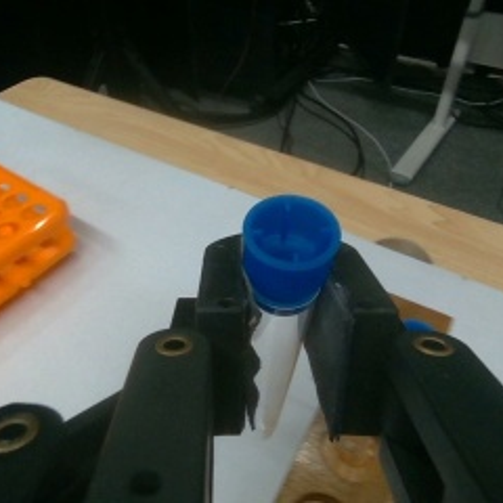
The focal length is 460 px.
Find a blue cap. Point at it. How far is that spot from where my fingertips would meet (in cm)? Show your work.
Where the fingertips would meet: at (267, 277), depth ≈ 11.2 cm
Blue cap: at (290, 227), depth ≈ 8.4 cm
Ahead = object depth − fingertip depth = 8.4 − 11.2 = -2.8 cm
Right of the fingertips ≈ 0.2 cm
Down from the fingertips ≈ -1.1 cm
Total distance = √(ahead² + right² + down²) = √((-2.8)² + 0.2² + (-1.1)²) = 3.0 cm
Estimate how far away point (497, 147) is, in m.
1.52
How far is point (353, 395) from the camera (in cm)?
7.8
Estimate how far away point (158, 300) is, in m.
0.32
